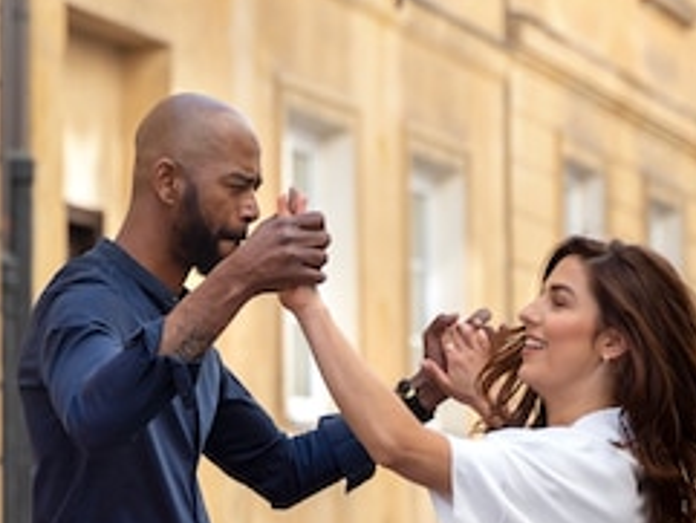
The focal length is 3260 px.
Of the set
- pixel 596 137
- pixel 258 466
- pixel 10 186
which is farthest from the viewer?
pixel 596 137

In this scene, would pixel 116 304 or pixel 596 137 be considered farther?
pixel 596 137

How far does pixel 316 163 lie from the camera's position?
18166mm

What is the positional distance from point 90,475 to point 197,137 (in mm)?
504

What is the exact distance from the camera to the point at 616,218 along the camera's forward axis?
24406 mm

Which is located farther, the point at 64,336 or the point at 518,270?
the point at 518,270

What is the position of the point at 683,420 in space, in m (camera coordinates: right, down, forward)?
(0.44, 0.21, 4.29)

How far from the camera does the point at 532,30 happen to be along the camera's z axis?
21.7 meters

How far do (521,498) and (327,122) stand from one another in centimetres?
1368

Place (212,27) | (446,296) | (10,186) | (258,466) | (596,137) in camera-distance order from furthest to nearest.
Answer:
(596,137) → (446,296) → (212,27) → (10,186) → (258,466)

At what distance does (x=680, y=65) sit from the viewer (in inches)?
1052

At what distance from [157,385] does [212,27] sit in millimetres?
11932

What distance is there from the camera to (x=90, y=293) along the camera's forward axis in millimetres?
4565

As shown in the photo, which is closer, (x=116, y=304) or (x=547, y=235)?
(x=116, y=304)

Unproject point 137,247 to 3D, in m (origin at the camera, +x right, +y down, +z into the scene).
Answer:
(-0.31, -0.02, 4.75)

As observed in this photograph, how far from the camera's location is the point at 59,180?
46.2 feet

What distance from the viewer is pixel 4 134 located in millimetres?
13491

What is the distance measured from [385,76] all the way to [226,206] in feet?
46.4

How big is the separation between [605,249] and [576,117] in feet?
61.7

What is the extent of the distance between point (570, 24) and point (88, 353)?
18.8 m

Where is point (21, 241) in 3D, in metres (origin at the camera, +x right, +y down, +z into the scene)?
(-1.35, -0.08, 13.46)

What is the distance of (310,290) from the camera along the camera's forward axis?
4.22m

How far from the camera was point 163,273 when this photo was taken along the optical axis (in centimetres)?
475
